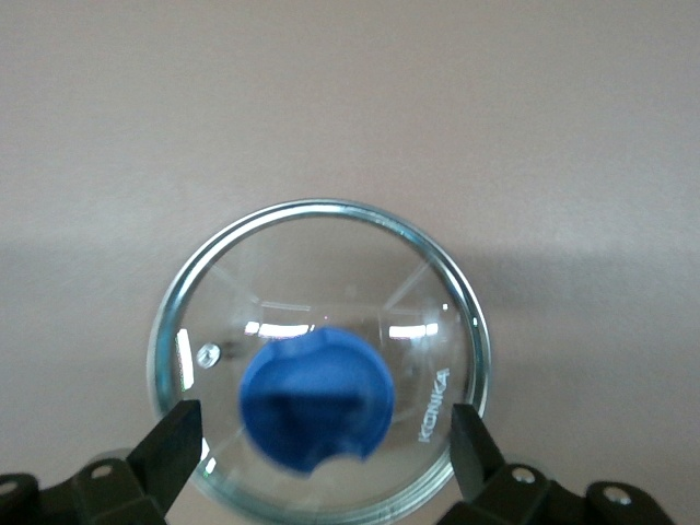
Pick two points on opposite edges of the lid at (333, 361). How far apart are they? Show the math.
Actual size ≈ 17.8 cm
Endpoints: (149, 361), (489, 361)
Apparent size = 489 − 149 = 340 px
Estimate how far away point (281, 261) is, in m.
0.223
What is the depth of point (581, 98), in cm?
22.6
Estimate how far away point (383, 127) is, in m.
0.223
